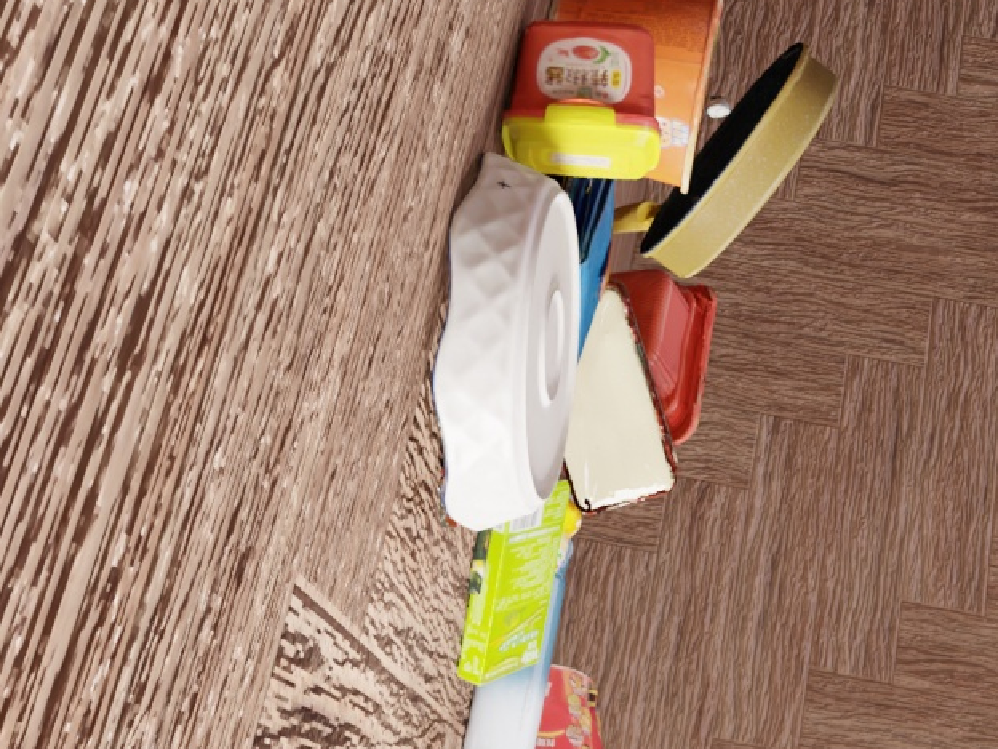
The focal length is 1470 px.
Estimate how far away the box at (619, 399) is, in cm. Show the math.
Endpoints: (607, 286), (653, 497)
Real size ≈ 16.6 cm
Apparent size = √((653 - 607)² + (497 - 286)²) = 216 px
Distance = focal length · real size / apparent size = 1470 · 16.6 / 216 = 113.0 cm
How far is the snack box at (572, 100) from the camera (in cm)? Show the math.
Endpoints: (501, 125), (659, 125)
Real size ≈ 9.3 cm
Apparent size = 659 - 501 = 158 px
Distance = focal length · real size / apparent size = 1470 · 9.3 / 158 = 86.5 cm
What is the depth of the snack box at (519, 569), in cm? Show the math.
Endpoints: (560, 478), (521, 668)
Real size ≈ 15.2 cm
Apparent size = √((560 - 521)² + (668 - 478)²) = 194 px
Distance = focal length · real size / apparent size = 1470 · 15.2 / 194 = 115.2 cm
